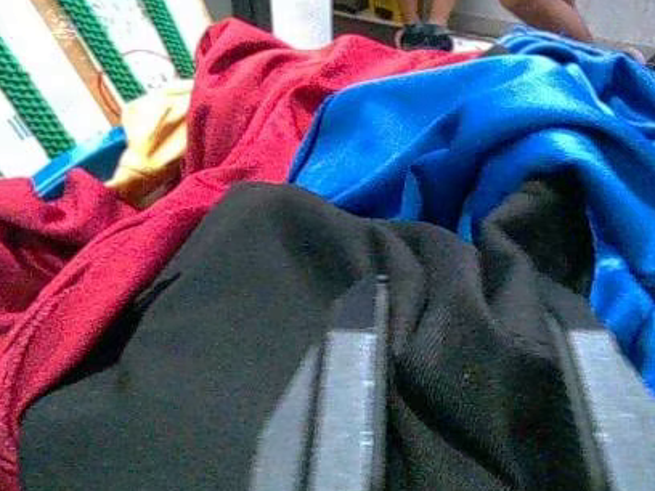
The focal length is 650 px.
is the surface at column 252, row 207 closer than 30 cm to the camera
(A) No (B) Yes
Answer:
(B)
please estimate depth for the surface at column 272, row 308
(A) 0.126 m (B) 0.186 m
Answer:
(A)
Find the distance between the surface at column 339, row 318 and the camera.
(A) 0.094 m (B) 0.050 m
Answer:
(A)
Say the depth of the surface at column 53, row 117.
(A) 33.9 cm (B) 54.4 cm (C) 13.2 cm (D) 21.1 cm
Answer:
(A)
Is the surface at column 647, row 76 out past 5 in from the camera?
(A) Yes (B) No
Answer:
(A)
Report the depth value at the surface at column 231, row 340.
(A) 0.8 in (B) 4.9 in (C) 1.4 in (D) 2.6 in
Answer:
(B)
